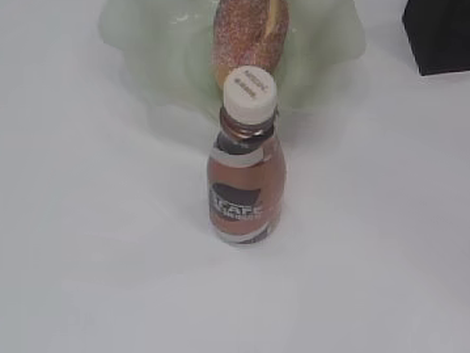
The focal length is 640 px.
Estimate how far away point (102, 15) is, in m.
0.531
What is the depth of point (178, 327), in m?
0.491
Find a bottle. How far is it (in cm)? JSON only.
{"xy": [248, 169], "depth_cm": 43.2}
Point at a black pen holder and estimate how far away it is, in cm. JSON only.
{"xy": [457, 20], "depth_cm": 55.1}
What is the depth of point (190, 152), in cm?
55.0
